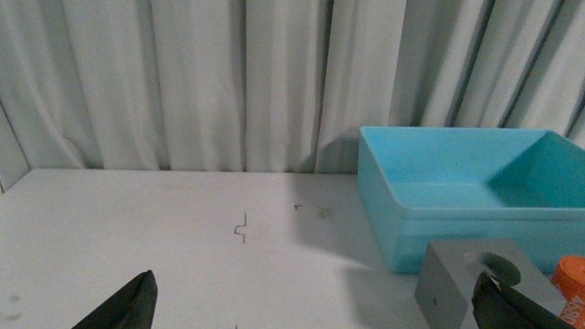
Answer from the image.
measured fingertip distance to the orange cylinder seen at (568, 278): 15.0 in
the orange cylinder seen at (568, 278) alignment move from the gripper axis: right: 10.7 in; down: 7.2 in
